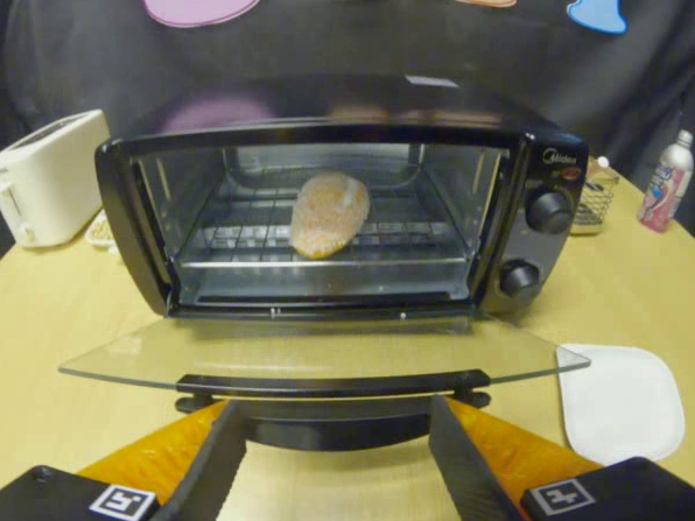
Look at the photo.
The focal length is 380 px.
How far is the speckled orange-brown bread roll @ [328, 212] from where the picture was taken? Measure in cm. Round it. Answer: Its depth is about 27 cm.
From where the camera stands, is the white plate @ [619, 401] or the white pop-up toaster @ [48, 177] closer? Answer: The white plate is in front.
distance from camera to the black toaster oven @ [520, 212]? Measure in cm. Round it. Answer: Close to 24 cm.
From this photo, how wide is the speckled orange-brown bread roll @ [328, 212]? Measure in cm. Round it. Answer: roughly 5 cm
